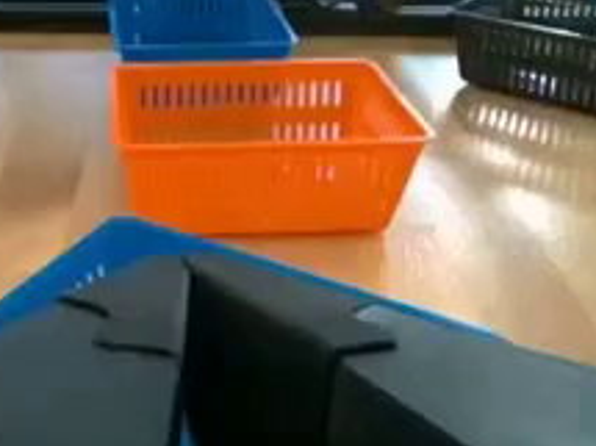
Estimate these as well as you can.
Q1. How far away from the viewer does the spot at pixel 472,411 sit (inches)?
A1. 2 inches

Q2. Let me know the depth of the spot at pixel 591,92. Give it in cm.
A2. 63 centimeters

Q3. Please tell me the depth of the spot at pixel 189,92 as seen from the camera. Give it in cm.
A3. 52 centimeters

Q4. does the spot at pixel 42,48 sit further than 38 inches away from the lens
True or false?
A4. false

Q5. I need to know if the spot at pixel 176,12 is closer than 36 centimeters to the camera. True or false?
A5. false

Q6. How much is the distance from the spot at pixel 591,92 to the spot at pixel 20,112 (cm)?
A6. 38 centimeters

